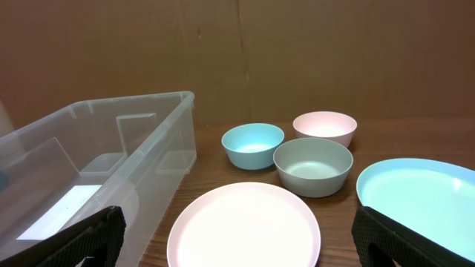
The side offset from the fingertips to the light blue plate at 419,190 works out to 10.4 in to the right.
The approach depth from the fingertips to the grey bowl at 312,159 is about 11.9 in.
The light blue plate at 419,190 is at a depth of 13.5 in.
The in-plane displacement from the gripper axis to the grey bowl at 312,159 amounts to 5.4 in to the right and 6.0 in down.
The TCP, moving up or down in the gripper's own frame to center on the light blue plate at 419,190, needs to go 5.8 in down.
